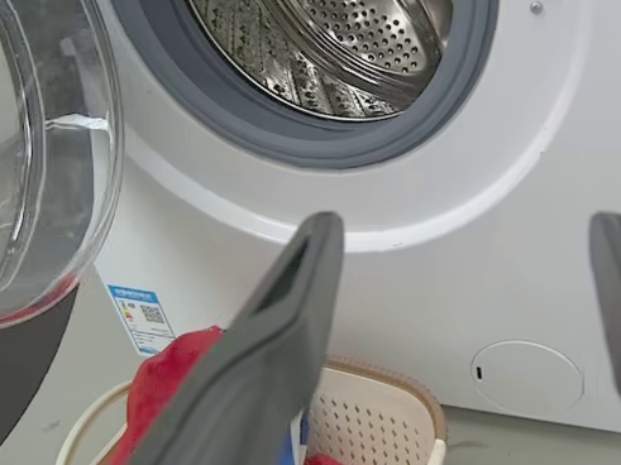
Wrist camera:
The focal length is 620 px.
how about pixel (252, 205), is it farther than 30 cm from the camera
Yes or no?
Yes.
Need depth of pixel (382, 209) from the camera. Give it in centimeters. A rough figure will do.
Looking through the camera, pixel (382, 209) is about 58 cm away.
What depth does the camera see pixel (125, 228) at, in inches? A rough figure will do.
Measured from the camera, pixel (125, 228) is 28 in away.
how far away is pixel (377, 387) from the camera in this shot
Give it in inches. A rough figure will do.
Pixel (377, 387) sits 23 in from the camera.
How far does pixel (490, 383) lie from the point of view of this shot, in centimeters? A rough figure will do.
Relative to the camera, pixel (490, 383) sits at a depth of 63 cm.
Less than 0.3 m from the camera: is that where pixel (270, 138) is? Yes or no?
No.
